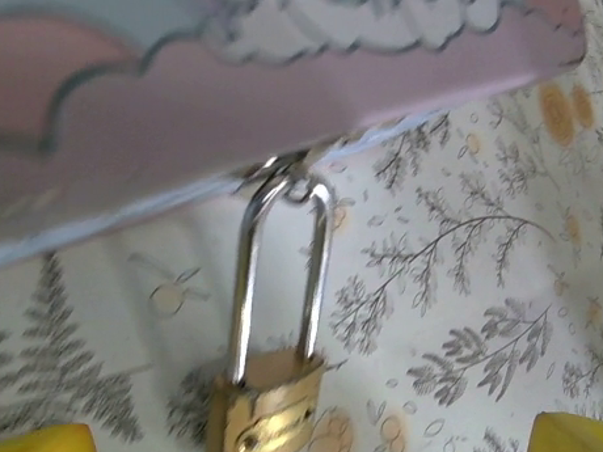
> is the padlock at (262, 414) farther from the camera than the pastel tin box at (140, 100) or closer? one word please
farther
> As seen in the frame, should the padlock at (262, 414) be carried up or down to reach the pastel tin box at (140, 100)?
up
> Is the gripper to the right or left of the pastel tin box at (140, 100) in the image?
right
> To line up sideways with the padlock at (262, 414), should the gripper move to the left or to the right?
left
